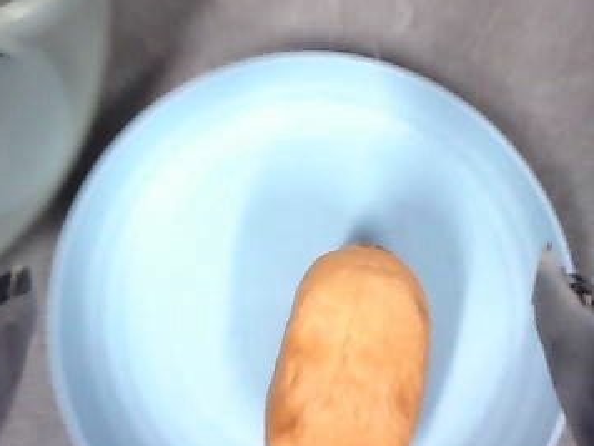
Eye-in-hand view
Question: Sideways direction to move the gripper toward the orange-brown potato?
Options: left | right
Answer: right

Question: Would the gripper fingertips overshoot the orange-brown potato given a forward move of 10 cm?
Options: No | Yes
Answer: Yes

